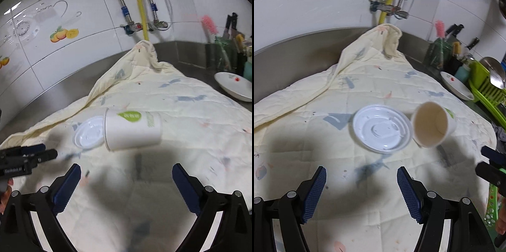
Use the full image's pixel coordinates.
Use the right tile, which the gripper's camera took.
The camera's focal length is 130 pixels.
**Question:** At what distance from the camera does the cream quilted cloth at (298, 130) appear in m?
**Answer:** It's roughly 0.186 meters from the lens.

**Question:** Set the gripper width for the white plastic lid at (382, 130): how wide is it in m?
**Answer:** It measures about 0.100 meters.

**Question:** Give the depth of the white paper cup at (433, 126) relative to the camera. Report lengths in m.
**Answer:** The camera is 0.181 meters from the white paper cup at (433, 126).

